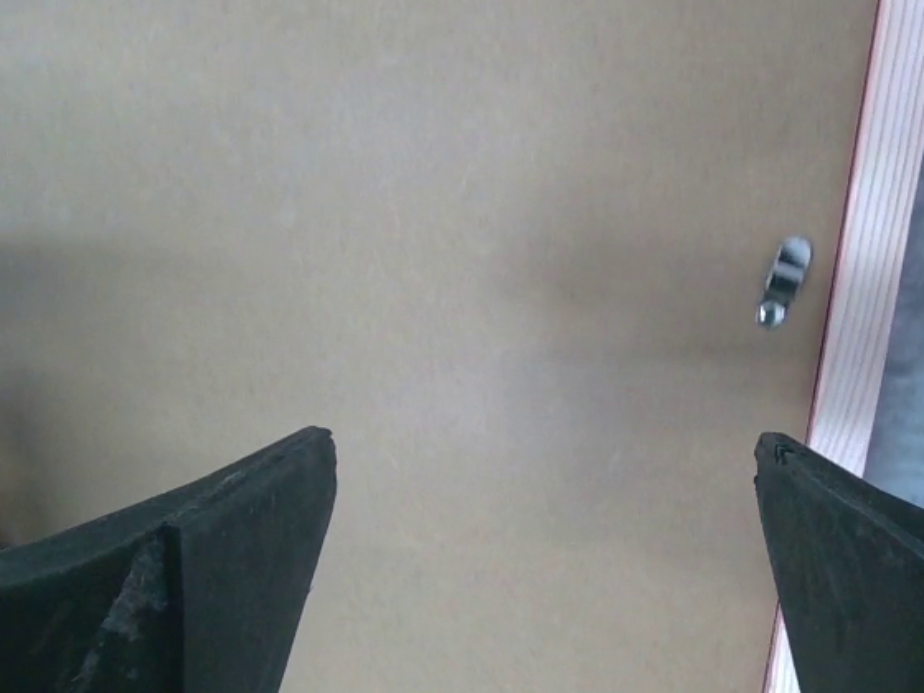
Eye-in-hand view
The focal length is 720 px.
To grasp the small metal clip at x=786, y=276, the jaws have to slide right.
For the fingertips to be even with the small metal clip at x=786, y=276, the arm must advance 6 cm.
